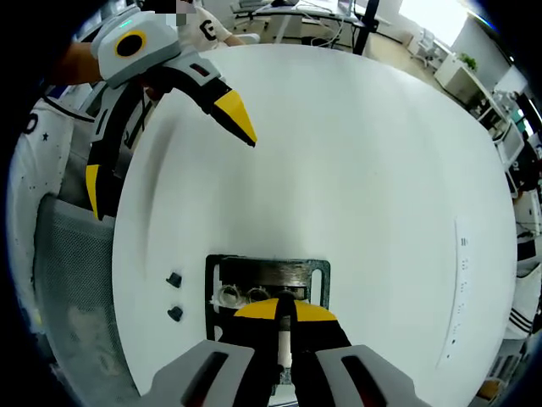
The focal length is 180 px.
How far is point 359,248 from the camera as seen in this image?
193 millimetres

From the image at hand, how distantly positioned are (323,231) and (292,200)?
0.050 metres

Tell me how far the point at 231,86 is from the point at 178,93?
11.8cm

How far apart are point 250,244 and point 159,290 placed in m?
0.138

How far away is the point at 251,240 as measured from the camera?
0.195 metres

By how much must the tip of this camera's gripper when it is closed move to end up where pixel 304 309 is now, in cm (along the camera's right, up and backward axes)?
(1.0, 0.9, 3.7)

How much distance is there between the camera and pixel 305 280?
0.467 feet

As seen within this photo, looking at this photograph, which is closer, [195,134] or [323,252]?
[323,252]

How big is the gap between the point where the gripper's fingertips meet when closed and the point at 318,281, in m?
0.070

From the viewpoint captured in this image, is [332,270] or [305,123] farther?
[305,123]

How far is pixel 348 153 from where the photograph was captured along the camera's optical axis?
0.224 m

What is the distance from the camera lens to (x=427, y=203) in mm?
208

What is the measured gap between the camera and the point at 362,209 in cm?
20.4

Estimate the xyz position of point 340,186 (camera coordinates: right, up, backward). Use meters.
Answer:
(0.075, 0.033, -0.211)

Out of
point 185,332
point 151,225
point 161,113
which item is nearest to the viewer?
point 185,332

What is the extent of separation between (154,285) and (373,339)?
0.955ft

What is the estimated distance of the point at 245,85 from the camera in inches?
10.21

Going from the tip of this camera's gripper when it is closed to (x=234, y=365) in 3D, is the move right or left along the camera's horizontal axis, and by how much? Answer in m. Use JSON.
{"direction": "left", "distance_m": 0.019}

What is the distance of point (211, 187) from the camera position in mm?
210

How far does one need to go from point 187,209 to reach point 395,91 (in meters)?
0.473

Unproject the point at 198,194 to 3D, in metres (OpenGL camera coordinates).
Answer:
(-0.101, 0.024, -0.208)

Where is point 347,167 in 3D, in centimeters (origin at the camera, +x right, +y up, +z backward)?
(9.0, 6.1, -21.8)

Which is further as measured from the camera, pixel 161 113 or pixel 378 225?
pixel 161 113

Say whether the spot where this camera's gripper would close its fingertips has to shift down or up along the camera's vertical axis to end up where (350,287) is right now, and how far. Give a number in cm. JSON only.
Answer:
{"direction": "down", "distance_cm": 2.2}

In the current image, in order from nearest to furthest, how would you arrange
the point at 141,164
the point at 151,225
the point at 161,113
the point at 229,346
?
1. the point at 229,346
2. the point at 151,225
3. the point at 141,164
4. the point at 161,113

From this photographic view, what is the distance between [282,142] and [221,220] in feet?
0.422

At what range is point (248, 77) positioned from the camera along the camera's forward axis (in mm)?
266
